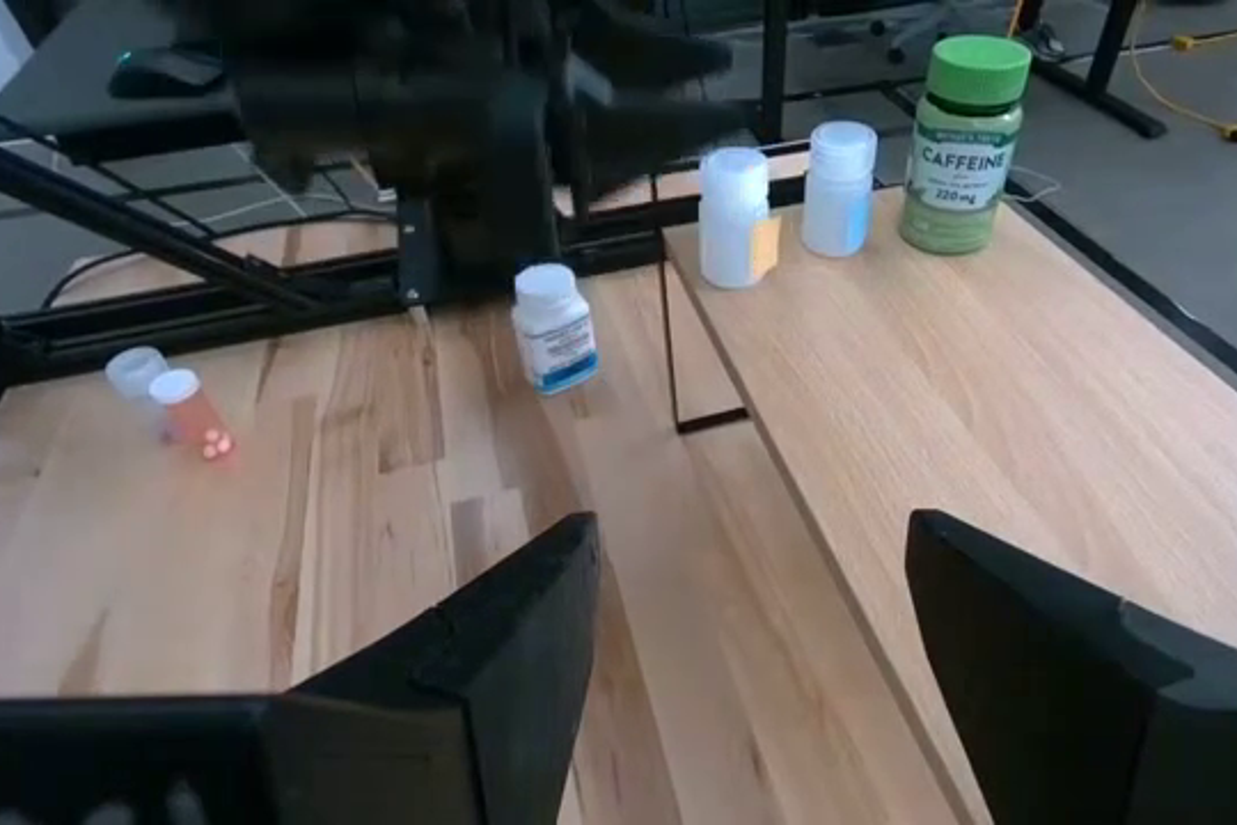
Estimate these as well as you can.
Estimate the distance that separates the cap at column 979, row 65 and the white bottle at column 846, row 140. 64 mm
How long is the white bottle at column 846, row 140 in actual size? 65 mm
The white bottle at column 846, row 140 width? 32 mm
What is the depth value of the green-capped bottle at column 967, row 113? 336 mm
